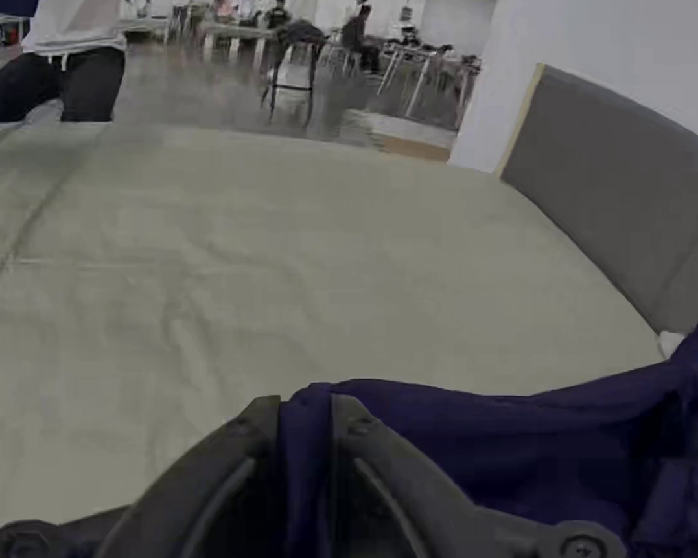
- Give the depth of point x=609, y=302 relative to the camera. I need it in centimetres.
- The depth is 64.6 centimetres.
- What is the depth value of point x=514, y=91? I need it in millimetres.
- Close to 1148 millimetres.
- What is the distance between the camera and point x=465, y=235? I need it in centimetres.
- Around 67.7 centimetres.
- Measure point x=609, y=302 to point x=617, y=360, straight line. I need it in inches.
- About 7.6 inches apart.
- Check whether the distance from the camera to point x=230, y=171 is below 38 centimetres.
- Nope.
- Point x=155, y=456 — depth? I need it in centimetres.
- I'd say 23.7 centimetres.
